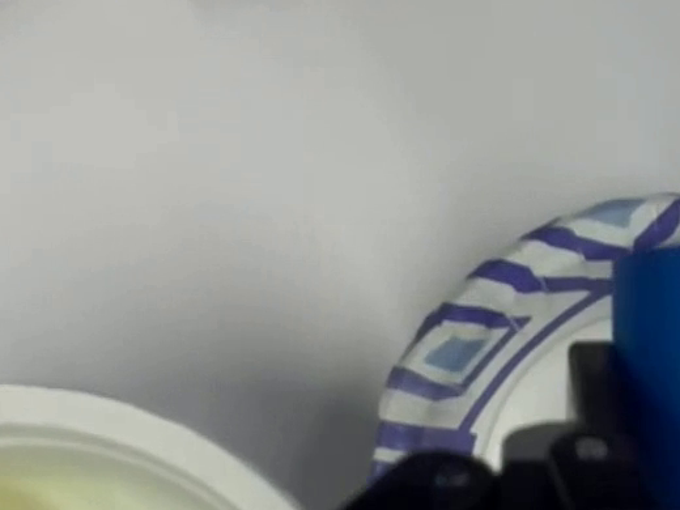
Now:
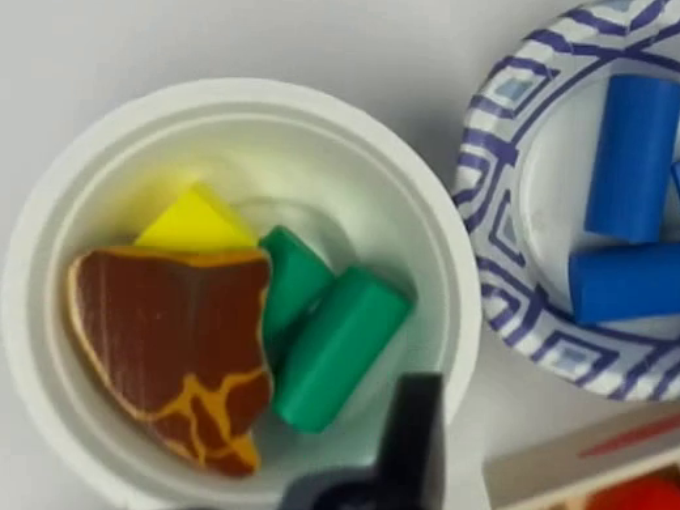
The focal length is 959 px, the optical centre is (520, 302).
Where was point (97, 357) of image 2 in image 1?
out of view
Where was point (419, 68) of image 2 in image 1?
[318, 320]
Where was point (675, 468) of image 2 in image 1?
out of view
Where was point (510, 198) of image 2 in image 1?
out of view
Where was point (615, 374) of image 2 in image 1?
out of view
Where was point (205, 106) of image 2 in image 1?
out of view
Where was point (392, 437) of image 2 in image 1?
on the gripper
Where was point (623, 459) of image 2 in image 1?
out of view
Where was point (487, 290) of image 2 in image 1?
out of view
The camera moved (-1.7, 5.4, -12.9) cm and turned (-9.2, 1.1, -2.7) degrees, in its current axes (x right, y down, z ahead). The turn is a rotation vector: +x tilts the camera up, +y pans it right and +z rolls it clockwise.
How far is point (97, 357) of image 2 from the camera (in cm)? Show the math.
Same point in image 1: out of view, so can't triangulate
Depth by eye ≈ 32.4 cm
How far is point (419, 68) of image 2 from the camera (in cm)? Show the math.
Same point in image 1: (318, 320)
Lens distortion: small
Without the rotation = (318, 320) rotated by (9.2, -1.1, 2.7) degrees = (299, 155)
Disparity in x = 299 - 419 = -120 px
Pixels from centre = 299 - 520 = -221 px
Depth = (focal length · move right - pixels from centre · move ahead) / disparity = (959 · (-1.7) - (-221) · (-12.9)) / (-120) = (-1630.3 - 2850.9) / (-120) = -4481.2 / (-120) = 37.3 cm
